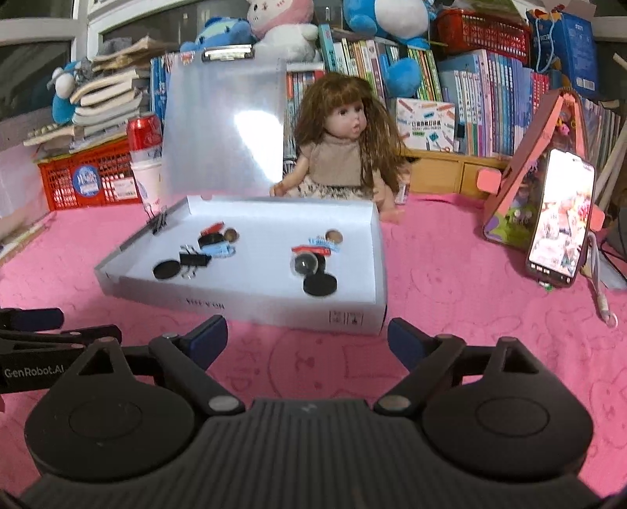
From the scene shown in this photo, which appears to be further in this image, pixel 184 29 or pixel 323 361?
pixel 184 29

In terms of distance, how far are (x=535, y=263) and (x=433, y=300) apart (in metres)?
0.156

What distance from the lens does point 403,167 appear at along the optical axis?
1.519 ft

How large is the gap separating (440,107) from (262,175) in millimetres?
353

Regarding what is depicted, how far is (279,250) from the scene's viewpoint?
13.79 inches

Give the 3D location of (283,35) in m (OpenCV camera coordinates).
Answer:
(-0.055, -0.433, 0.471)

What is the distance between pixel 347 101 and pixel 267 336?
1.102 ft

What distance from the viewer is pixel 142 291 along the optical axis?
0.250 m

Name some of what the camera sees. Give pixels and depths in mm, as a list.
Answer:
- phone [560,219]: 259 mm

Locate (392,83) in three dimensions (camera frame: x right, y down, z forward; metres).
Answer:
(0.148, -0.299, 0.452)

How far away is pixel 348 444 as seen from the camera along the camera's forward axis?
0.146 feet

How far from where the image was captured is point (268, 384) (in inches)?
7.53

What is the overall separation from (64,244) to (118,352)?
49.0 cm

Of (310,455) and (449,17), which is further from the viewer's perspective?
(449,17)

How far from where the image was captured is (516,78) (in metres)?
0.422

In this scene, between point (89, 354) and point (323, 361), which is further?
point (323, 361)

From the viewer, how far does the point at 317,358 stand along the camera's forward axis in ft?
0.697

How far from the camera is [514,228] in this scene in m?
0.345
